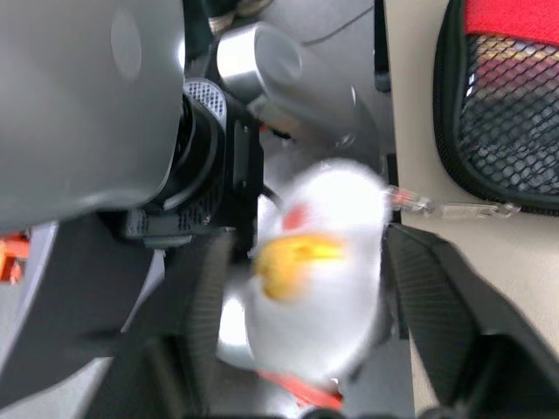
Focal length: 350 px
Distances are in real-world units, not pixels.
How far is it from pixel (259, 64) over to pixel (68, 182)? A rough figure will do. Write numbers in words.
Two hundred fifty millimetres

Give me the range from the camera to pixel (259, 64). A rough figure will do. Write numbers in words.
Three hundred twenty-four millimetres

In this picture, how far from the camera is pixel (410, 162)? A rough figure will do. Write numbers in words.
One hundred seventy-four millimetres

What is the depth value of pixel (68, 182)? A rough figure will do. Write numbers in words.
One hundred seventeen millimetres

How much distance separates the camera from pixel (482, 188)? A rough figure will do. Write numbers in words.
One hundred fifty-three millimetres

